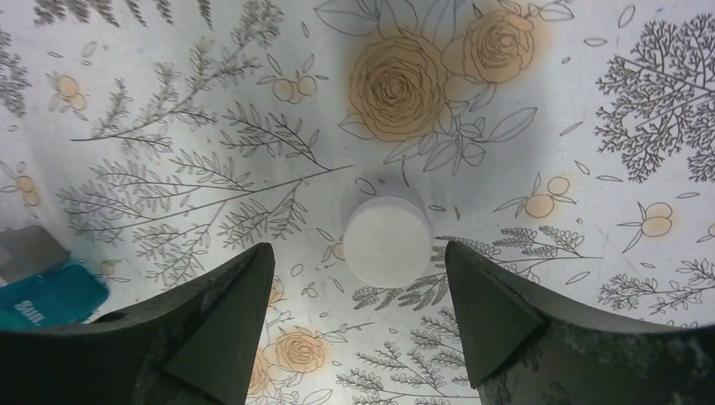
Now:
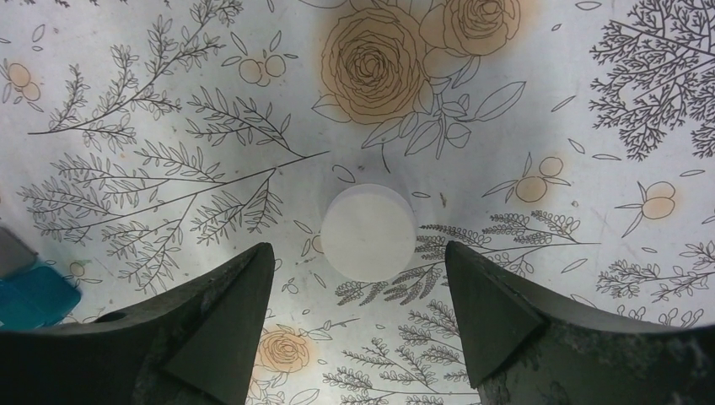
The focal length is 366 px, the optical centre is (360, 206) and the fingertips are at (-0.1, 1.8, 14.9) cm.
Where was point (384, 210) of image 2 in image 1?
[404, 221]
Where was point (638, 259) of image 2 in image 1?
[637, 273]
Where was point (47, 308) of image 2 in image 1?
[77, 304]
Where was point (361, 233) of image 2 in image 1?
[382, 242]
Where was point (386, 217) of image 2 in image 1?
[406, 228]
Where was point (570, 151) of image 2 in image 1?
[576, 172]
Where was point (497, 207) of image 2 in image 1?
[508, 222]
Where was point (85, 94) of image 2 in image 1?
[128, 105]
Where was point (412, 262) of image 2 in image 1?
[427, 271]
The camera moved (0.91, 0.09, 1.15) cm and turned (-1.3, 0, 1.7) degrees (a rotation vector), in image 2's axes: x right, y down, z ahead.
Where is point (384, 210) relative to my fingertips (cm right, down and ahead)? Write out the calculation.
Match in image 1: (404, 221)
Lens distortion: small
Corrected for the turn = (404, 221) rotated by (1.3, 0, -1.7) degrees = (404, 211)
Shift in x = 404 − 384 = 20 px
Pixels from centre = 404 − 360 = 44 px
Depth = (focal length × move right − pixels from centre × move ahead) / shift = (366 × 0.91 − 44 × 1.15) / 20 = (333.06 − 50.6) / 20 = 282.46 / 20 = 14.1 cm
Right of the camera = (x − centre x) × depth / focal length = (384 − 360) × 14.1 / 366 = 0.9 cm
Down from the camera = (y − centre y) × depth / focal length = (210 − 206) × 14.1 / 366 = 0.2 cm
Offset = (right, down, depth) − fingertips = (0.9, 0.2, 14.1) − (-0.1, 1.8, 14.9) = (1.0, -1.6, -0.8) cm
Is that point where the fingertips would close? maybe
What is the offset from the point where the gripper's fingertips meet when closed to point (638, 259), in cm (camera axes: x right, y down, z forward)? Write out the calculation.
Match in image 1: (637, 273)
Lens distortion: small
Corrected for the turn = (637, 273) rotated by (1.3, 0, -1.7) degrees = (638, 256)
Shift in y = 256 − 259 = -3 px, too small to triangulate
Depth by eye ≈ 14.6 cm
Right of the camera = (x − centre x) × depth / focal length = (638 − 360) × 14.6 / 366 = 11.1 cm
Down from the camera = (y − centre y) × depth / focal length = (259 − 206) × 14.6 / 366 = 2.1 cm
Offset = (right, down, depth) − fingertips = (11.1, 2.1, 14.6) − (-0.1, 1.8, 14.9) = (11.2, 0.3, -0.3) cm
Is that point where the fingertips would close? no
